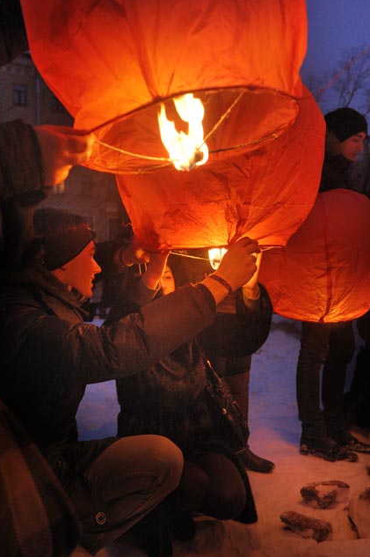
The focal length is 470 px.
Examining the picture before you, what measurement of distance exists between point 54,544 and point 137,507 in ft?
2.89

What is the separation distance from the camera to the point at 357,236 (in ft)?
8.23

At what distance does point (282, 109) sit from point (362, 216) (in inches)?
42.7

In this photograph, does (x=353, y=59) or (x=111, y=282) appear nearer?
(x=353, y=59)

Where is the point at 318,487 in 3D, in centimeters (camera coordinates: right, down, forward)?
(80, 126, 282)

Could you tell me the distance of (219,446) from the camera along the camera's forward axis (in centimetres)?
252

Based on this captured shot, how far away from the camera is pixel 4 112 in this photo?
18604 mm

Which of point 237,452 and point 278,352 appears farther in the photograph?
point 278,352

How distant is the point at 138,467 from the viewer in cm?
195

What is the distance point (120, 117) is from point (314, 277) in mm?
1600

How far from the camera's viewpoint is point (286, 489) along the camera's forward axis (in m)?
2.97

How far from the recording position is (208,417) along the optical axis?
8.39ft

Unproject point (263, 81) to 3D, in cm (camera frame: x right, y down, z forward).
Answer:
(21, -54, 130)

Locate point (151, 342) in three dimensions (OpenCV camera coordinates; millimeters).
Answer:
(-109, 210, 1536)

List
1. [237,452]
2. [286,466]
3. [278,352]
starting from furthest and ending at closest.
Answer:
[278,352] > [286,466] > [237,452]

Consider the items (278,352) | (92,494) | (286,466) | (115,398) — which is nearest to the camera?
(92,494)

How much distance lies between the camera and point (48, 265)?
197 cm

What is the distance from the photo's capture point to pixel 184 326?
5.07 ft

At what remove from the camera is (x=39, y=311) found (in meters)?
1.67

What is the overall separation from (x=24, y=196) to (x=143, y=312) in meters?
0.55

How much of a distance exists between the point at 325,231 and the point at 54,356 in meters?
1.61

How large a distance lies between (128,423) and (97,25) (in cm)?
193
